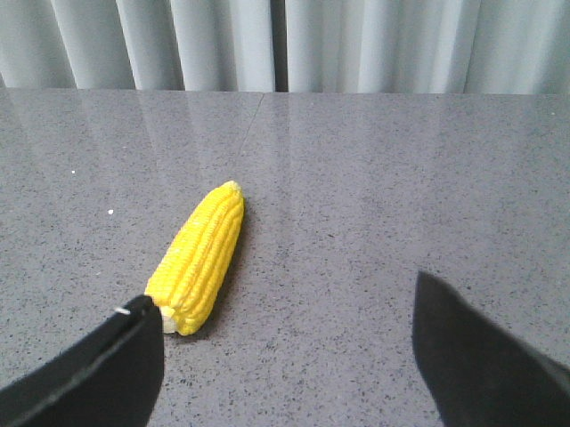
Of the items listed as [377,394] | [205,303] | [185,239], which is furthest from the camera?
[185,239]

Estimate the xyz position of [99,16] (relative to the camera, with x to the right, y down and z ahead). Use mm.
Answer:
(-293, -300, 710)

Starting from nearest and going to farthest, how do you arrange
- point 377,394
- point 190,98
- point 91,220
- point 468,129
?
point 377,394
point 91,220
point 468,129
point 190,98

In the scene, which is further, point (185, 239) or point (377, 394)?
point (185, 239)

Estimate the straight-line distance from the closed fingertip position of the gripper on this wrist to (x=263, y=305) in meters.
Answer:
0.24

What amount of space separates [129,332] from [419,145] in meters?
0.52

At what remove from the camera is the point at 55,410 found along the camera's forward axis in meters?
0.07

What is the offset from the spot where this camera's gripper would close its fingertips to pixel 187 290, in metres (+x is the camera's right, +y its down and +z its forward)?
(-0.069, 0.029, 0.190)

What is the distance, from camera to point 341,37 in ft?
2.23

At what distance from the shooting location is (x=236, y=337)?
1.075 ft

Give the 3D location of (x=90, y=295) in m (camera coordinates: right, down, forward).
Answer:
(-0.158, 0.076, 0.364)

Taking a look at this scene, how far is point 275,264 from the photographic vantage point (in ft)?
1.28

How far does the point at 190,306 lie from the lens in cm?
30.4

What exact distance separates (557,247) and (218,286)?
0.981 ft

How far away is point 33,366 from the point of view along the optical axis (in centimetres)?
31.2

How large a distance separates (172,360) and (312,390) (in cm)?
10.1

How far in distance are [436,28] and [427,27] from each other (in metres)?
0.01

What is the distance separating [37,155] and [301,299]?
41.8cm

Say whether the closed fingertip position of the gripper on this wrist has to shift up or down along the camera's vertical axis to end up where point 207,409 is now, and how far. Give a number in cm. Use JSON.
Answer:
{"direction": "down", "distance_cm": 10.0}

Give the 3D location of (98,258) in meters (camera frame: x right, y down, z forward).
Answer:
(-0.167, 0.050, 0.402)

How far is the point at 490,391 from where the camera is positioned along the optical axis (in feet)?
0.26

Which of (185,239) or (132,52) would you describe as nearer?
(185,239)

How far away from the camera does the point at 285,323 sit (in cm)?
33.6

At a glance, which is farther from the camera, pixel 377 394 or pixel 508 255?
pixel 508 255

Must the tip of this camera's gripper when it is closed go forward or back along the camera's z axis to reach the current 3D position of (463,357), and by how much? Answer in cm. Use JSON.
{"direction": "back", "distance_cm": 2.7}

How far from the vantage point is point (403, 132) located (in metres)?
0.59

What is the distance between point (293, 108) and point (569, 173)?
14.41 inches
